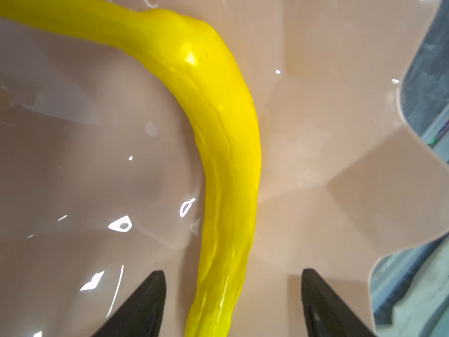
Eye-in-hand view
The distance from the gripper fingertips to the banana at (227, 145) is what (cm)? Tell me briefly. Measured at the fingertips, my distance to the banana at (227, 145) is 6.2 cm.
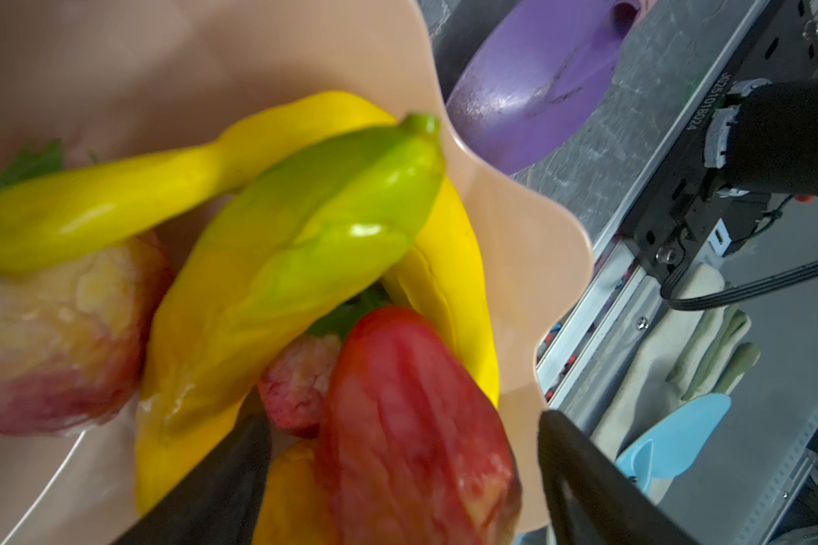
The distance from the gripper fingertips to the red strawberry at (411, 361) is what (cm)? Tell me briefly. Measured at the fingertips, my distance to the red strawberry at (411, 361) is 2.5 cm.
